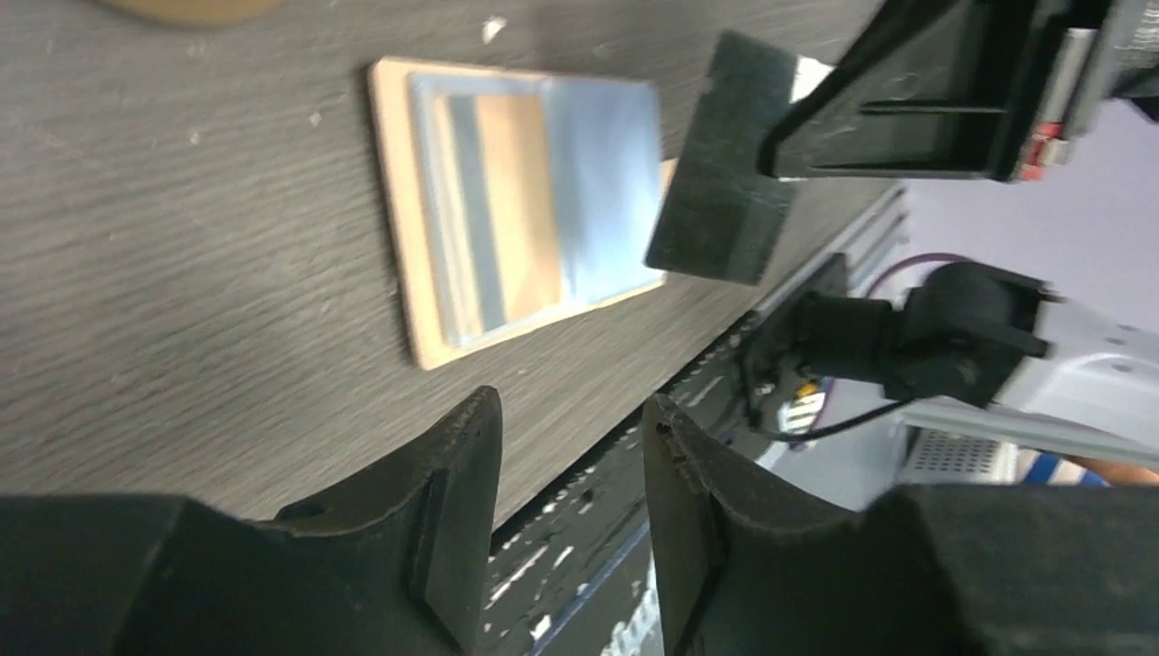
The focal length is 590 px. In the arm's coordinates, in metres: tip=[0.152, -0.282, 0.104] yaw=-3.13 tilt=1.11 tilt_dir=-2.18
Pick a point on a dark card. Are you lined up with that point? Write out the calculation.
Dark card: pixel (718, 178)
Where the gripper would land if lowered vertically: (383, 373)
Gap right in the picture ≈ 0.086 m
Gap up in the picture ≈ 0.070 m
Picture right, in the arm's axes = (cos(yaw), sin(yaw)) = (cos(-3.13), sin(-3.13)) = (-1.000, -0.012)
Picture up, in the arm's axes = (-sin(yaw), cos(yaw)) = (0.012, -1.000)
Move = gap right * picture right + gap up * picture up = 0.086 * (-1.000, -0.012) + 0.070 * (0.012, -1.000) = (-0.085, -0.071) m
Target = tip + move = (0.152, -0.282) + (-0.085, -0.071) = (0.067, -0.353) m
Distance to move = sqrt((-0.085)^2 + (-0.071)^2) = 0.111 m
Lined up (within 0.02 m)? 0.111 >= 0.02, so no
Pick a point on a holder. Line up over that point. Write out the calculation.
Holder: pixel (520, 205)
Where the gripper would land if lowered vertically: (383, 373)
Gap right in the picture ≈ 0.054 m
Gap up in the picture ≈ 0.062 m
Picture right, in the arm's axes = (cos(yaw), sin(yaw)) = (cos(-3.13), sin(-3.13)) = (-1.000, -0.012)
Picture up, in the arm's axes = (-sin(yaw), cos(yaw)) = (0.012, -1.000)
Move = gap right * picture right + gap up * picture up = 0.054 * (-1.000, -0.012) + 0.062 * (0.012, -1.000) = (-0.053, -0.063) m
Target = tip + move = (0.152, -0.282) + (-0.053, -0.063) = (0.099, -0.345) m
Distance to move = sqrt((-0.053)^2 + (-0.063)^2) = 0.082 m
Lined up before moving (within 0.02 m)? 0.082 >= 0.02, so no
